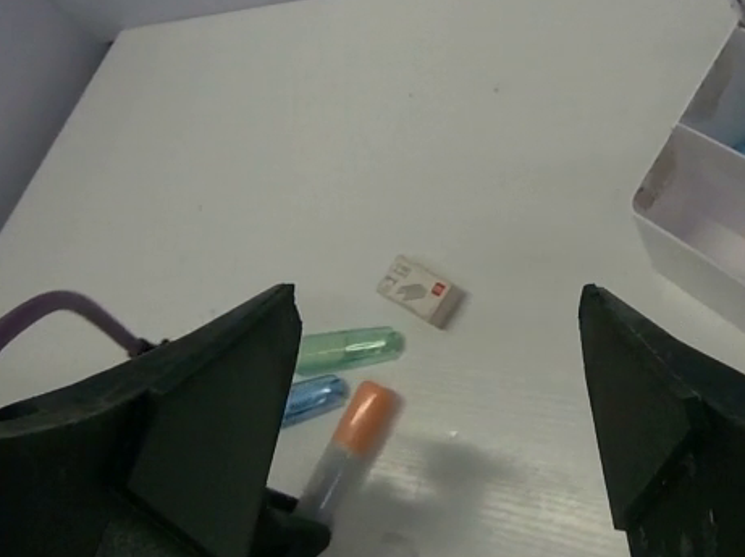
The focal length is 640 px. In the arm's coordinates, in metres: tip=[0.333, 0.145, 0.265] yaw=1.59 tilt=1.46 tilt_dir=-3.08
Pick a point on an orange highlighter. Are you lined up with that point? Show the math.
Orange highlighter: at (367, 422)
Spot straight below the gripper: (638, 486)
Error right in the picture ≈ -0.161 m
Error up in the picture ≈ 0.047 m
Picture right, in the arm's axes = (cos(yaw), sin(yaw)) = (cos(1.59), sin(1.59)) = (-0.019, 1.000)
Picture up, in the arm's axes = (-sin(yaw), cos(yaw)) = (-1.000, -0.019)
Move = error right × picture right + error up × picture up = -0.161 × (-0.019, 1.000) + 0.047 × (-1.000, -0.019) = (-0.044, -0.162) m
Goal = tip + move = (0.333, 0.145) + (-0.044, -0.162) = (0.289, -0.017) m
Distance to move = √((-0.044)² + (-0.162)²) = 0.168 m
Lined up (within 0.02 m)? 0.168 ≥ 0.02, so no
